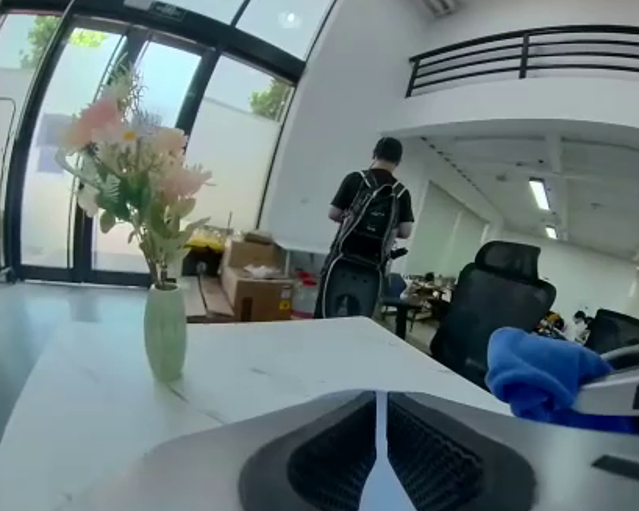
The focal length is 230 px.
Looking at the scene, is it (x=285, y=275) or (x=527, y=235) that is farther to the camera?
(x=527, y=235)

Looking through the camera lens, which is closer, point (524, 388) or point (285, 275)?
point (524, 388)

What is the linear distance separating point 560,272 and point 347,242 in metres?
5.587

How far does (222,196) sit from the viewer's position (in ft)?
8.147

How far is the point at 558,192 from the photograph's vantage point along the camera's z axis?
2443 millimetres

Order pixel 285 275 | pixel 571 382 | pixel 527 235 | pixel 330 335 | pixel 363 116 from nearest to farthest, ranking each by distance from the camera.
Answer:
pixel 571 382 < pixel 330 335 < pixel 285 275 < pixel 363 116 < pixel 527 235

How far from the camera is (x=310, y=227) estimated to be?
2705mm

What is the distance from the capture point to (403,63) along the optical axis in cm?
273.8

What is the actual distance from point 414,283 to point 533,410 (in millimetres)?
4024

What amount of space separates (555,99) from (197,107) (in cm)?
322.5

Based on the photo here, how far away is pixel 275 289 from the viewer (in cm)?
187.9

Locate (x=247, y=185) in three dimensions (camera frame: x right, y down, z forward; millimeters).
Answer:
(-788, -757, 2577)

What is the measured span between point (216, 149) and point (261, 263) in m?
1.289

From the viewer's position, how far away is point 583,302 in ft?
9.784

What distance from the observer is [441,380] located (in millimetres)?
389

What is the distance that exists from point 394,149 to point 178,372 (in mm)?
1565

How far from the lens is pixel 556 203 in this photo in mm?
2758

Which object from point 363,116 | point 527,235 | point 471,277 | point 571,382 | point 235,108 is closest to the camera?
point 571,382

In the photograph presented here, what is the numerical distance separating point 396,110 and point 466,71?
1.011 metres

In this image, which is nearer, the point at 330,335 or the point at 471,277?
the point at 330,335

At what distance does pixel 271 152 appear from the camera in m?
2.617

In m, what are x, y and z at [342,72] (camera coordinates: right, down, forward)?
(0.171, -2.171, 2.464)

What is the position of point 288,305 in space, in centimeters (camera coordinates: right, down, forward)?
(-26.4, 40.8, 195.4)
